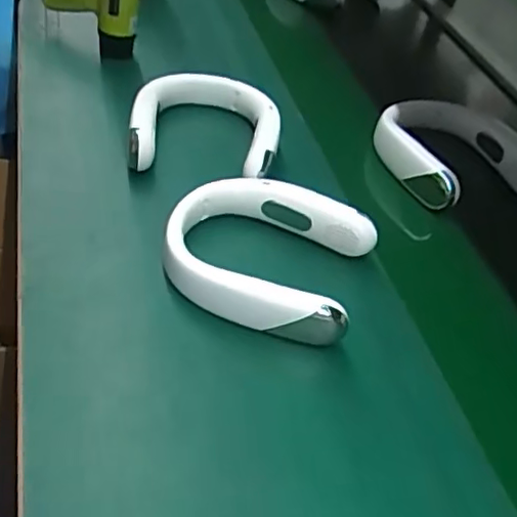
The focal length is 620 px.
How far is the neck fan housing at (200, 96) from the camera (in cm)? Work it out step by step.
Opposite edges: (129, 124), (281, 124)
Real span ≈ 19.0 cm
Span in pixels = 281 − 129 = 152 px
Distance = focal length × real span ÷ span in pixels = 620 × 19.0 ÷ 152 = 77.5 cm
